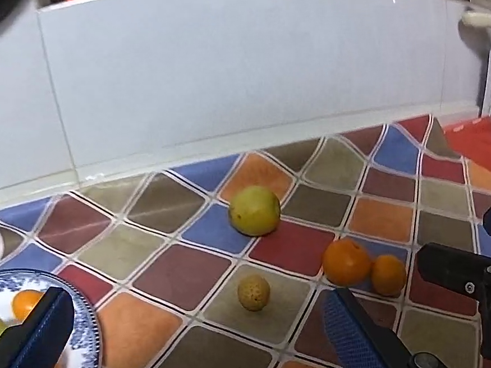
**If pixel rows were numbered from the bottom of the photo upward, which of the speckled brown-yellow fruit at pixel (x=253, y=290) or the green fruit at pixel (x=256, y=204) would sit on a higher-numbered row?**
the green fruit

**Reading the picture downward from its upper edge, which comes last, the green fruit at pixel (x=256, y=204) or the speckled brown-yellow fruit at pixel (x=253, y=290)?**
the speckled brown-yellow fruit

